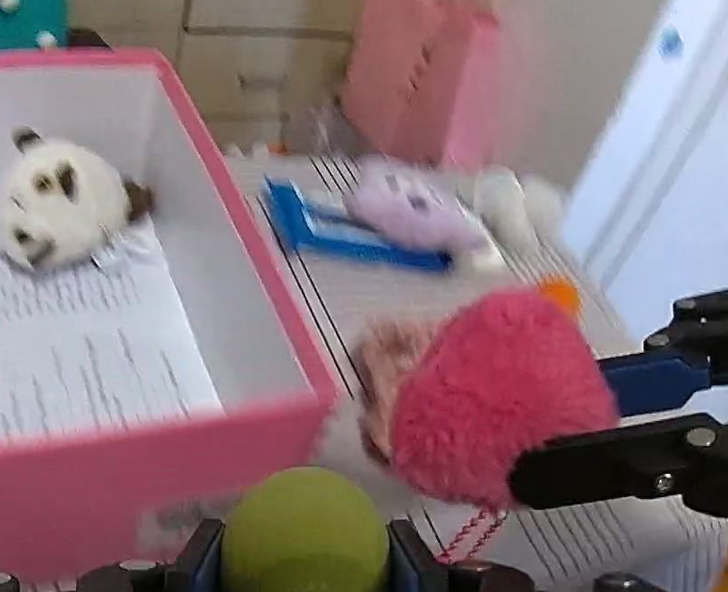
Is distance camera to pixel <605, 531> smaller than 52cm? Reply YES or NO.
YES
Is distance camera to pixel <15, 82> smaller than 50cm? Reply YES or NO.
YES
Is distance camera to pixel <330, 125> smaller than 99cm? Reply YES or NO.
NO
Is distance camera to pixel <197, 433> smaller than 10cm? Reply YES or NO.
NO
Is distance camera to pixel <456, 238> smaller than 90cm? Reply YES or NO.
YES
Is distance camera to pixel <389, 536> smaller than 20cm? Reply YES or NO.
YES
